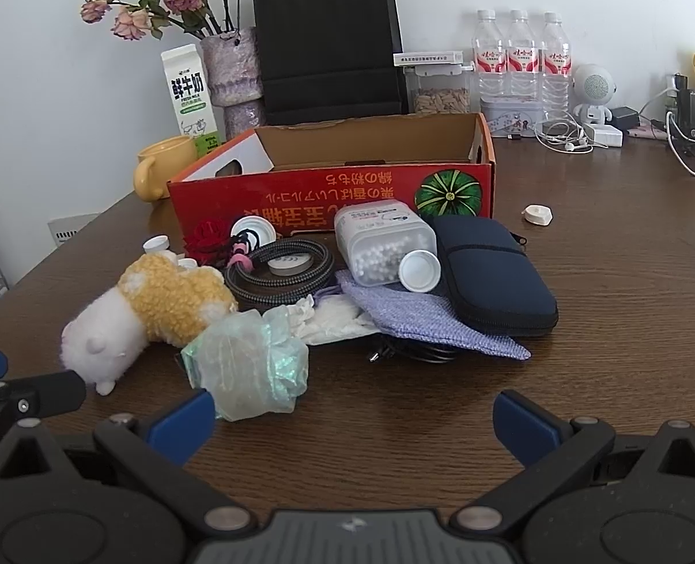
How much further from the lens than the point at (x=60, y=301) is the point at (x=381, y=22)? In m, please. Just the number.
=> 0.225
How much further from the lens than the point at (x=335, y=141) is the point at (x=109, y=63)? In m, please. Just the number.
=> 0.291
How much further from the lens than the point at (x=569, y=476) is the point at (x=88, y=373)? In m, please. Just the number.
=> 0.185
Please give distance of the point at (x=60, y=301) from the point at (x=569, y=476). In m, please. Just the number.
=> 0.479
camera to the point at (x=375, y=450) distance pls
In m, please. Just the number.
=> 0.205
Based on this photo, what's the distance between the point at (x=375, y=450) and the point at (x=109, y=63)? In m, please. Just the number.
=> 1.111
